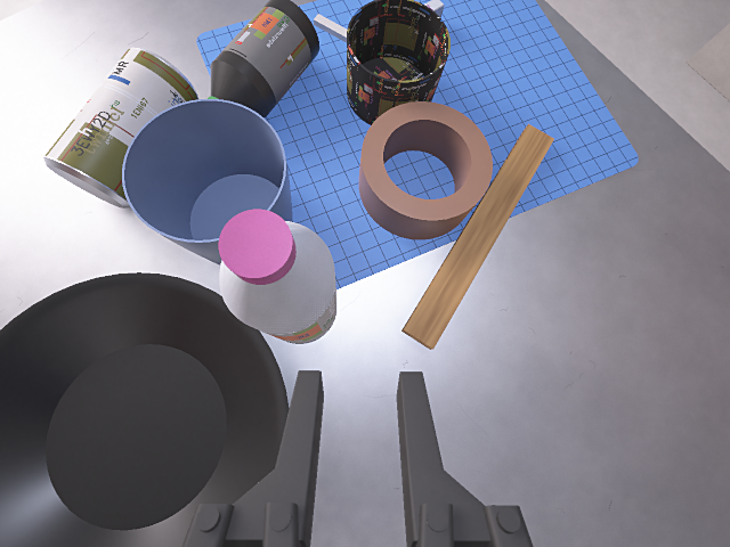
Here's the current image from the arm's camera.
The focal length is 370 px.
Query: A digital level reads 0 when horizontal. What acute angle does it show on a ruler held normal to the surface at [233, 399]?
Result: 60 deg.
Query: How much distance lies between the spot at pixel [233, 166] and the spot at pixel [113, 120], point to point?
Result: 9.2 cm.
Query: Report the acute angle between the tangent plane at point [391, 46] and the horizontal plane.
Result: 89 deg.
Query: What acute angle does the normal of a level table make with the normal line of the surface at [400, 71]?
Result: 0 deg.
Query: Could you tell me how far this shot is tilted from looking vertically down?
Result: 14 deg.
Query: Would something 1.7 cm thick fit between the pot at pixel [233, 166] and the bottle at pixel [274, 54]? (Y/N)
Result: Y.
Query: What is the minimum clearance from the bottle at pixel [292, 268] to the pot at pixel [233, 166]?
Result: 1.3 cm.
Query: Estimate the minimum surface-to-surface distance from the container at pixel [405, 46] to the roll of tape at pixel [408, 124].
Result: 0.6 cm.
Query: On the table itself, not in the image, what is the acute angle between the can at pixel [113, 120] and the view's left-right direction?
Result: 66 deg.
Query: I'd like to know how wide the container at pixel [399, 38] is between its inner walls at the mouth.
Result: 8.7 cm.
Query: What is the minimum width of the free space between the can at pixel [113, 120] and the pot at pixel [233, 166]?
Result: 3.1 cm.
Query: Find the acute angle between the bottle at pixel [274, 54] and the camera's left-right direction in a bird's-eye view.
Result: 58 deg.
